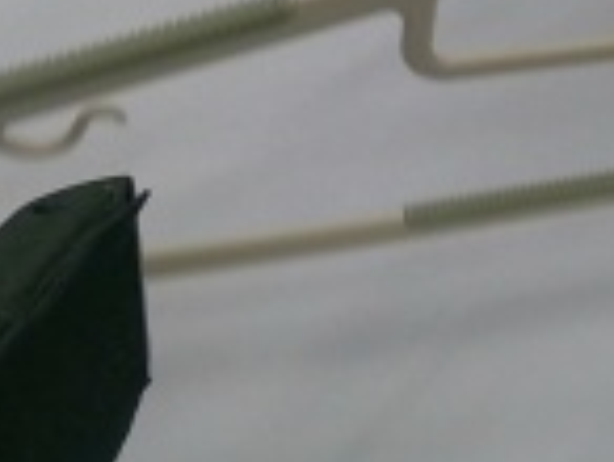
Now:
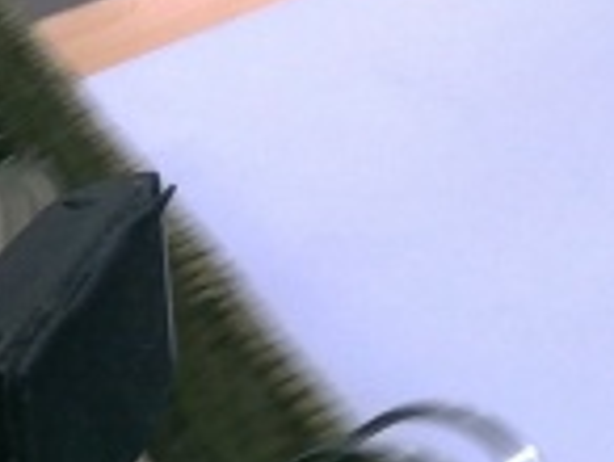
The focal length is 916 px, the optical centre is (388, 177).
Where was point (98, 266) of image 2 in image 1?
on the gripper
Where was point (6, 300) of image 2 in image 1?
on the gripper
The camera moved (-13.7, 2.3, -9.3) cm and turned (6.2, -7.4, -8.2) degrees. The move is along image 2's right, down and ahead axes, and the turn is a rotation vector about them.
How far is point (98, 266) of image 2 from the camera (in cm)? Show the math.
Same point in image 1: it moves with the camera, so can't triangulate
Depth ≈ 7.9 cm
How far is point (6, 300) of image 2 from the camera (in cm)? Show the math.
Same point in image 1: it moves with the camera, so can't triangulate
Depth ≈ 7.2 cm
